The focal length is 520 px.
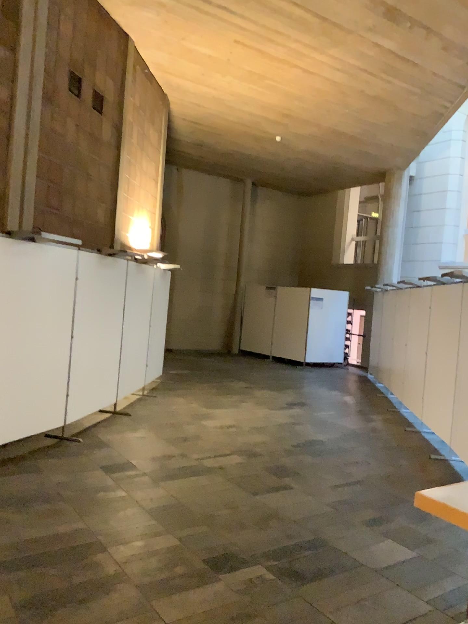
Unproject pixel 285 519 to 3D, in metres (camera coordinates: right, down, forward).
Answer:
(0.37, 1.52, 3.68)

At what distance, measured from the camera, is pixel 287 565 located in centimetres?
308

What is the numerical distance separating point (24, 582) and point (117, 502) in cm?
106

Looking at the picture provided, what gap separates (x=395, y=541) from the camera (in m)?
3.47

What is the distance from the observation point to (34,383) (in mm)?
4793

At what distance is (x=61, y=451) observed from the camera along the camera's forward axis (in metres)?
4.66

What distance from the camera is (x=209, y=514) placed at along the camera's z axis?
12.0ft

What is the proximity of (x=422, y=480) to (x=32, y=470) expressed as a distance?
336cm

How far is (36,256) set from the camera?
15.7 feet

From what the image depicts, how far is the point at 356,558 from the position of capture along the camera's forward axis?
10.6 feet

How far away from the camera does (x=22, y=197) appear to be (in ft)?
15.9

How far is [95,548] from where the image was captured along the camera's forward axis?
3.07 m

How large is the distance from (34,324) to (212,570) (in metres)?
2.83

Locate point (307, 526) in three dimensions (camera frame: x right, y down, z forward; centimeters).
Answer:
(51, 154, 360)

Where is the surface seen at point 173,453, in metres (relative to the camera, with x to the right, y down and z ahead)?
(-0.56, 1.39, 4.85)
